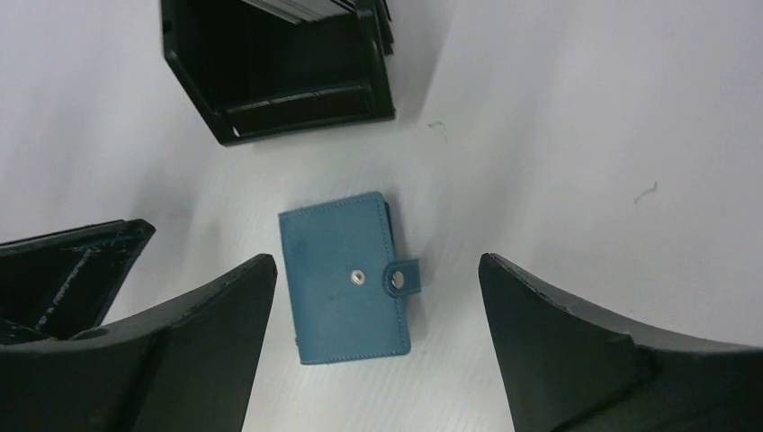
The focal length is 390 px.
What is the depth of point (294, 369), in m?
0.27
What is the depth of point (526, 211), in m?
0.25
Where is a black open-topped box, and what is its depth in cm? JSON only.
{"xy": [279, 76], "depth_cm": 28.3}
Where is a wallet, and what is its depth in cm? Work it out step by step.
Location: (351, 283)
Edge pixels: (341, 199), (366, 359)
Apparent span = √((366 - 341)² + (359 - 199)²) = 162 px
Actual span ≈ 10.2 cm
Distance = focal length · actual span / apparent span = 390 · 10.2 / 162 = 24.6 cm
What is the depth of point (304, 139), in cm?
27.8
